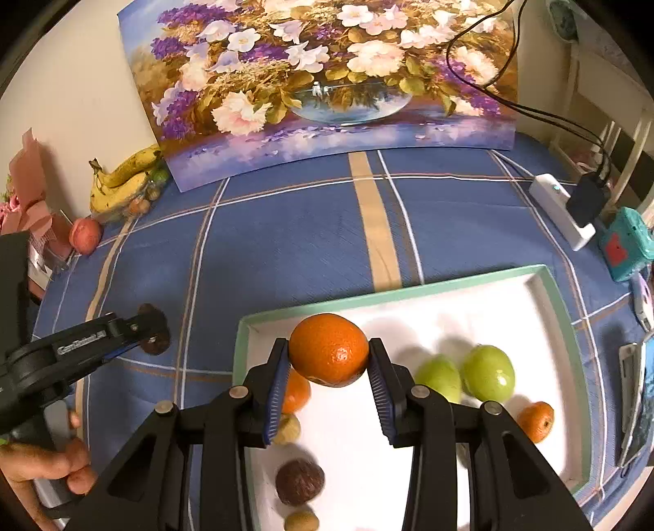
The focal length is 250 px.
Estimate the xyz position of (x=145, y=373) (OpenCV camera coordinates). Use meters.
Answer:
(-0.196, 0.101, 0.207)

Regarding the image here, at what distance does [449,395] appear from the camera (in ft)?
0.438

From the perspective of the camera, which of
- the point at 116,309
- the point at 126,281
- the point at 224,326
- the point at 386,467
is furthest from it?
the point at 126,281

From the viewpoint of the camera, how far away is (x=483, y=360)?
0.140m

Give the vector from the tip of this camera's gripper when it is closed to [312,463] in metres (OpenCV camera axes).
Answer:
(-0.011, 0.090, 0.010)

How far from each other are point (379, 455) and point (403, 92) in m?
0.399

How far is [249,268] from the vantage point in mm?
248

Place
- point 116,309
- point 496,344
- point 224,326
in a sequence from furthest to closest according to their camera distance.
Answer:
point 116,309
point 224,326
point 496,344

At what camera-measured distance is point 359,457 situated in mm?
150

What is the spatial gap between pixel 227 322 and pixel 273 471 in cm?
14.2

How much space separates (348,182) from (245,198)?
13.6 centimetres

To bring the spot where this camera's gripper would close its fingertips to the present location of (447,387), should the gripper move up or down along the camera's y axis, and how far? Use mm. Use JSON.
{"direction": "down", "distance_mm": 32}

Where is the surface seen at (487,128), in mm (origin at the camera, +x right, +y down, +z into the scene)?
(251, -235, 274)

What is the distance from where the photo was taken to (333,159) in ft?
1.059

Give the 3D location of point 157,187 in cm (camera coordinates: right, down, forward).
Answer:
(-30.7, -17.0, 35.8)

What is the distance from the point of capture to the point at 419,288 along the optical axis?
18.3 centimetres

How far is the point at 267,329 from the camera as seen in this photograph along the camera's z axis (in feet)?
0.675

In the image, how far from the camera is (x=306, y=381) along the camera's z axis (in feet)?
0.556

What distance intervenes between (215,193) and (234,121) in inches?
4.38

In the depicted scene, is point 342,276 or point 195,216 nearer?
point 342,276

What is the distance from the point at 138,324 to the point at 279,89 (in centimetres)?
31.1

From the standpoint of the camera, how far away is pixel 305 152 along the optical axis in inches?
12.79

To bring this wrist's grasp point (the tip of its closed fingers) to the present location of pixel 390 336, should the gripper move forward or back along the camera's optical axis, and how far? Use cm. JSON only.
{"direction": "forward", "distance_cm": 6.4}

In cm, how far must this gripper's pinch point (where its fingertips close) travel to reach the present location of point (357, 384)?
7.0

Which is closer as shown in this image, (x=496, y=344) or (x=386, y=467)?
(x=386, y=467)

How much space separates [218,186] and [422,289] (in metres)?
0.321

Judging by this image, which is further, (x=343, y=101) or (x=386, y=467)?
(x=343, y=101)
